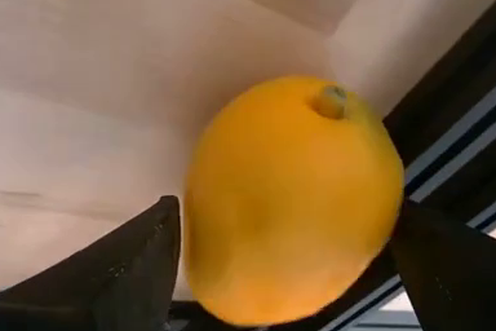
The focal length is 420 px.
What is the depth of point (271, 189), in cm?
9.1
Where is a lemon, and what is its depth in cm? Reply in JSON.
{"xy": [292, 203], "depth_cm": 9.0}
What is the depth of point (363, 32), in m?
0.11
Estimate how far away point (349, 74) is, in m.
0.12
